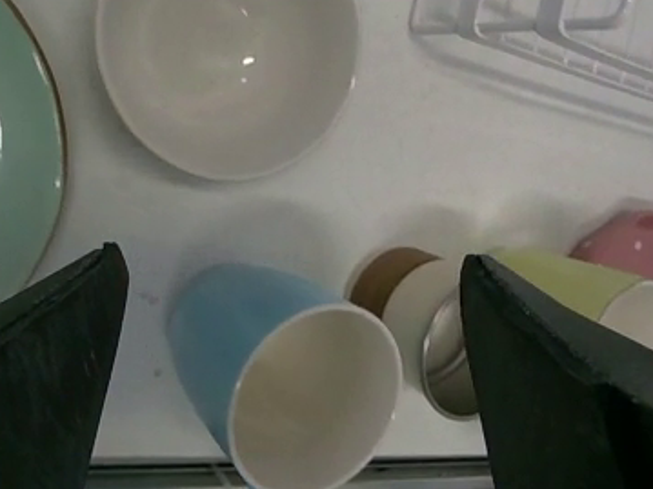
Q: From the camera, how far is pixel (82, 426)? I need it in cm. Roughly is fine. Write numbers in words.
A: Thirteen centimetres
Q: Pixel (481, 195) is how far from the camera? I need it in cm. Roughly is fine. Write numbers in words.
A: Forty-five centimetres
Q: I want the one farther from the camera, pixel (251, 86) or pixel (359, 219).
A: Pixel (359, 219)
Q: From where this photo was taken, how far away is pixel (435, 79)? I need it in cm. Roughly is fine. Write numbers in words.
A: Forty-one centimetres
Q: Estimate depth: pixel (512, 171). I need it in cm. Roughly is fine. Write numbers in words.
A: Forty-six centimetres
